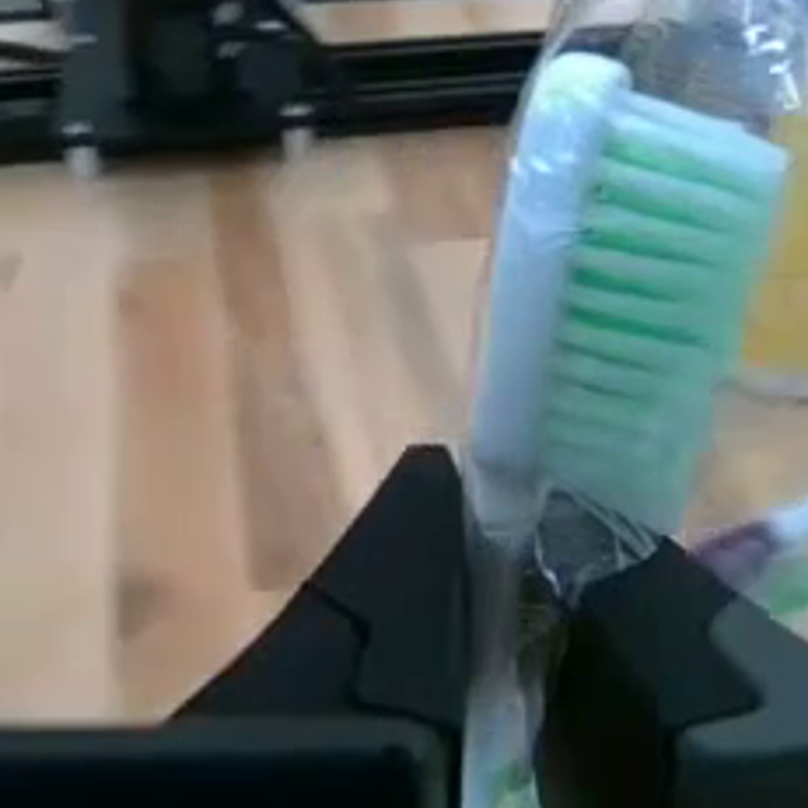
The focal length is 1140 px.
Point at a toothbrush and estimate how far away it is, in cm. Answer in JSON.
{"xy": [645, 180], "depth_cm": 7.7}
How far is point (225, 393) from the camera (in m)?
0.43
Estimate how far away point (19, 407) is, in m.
0.43
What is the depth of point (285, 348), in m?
0.46
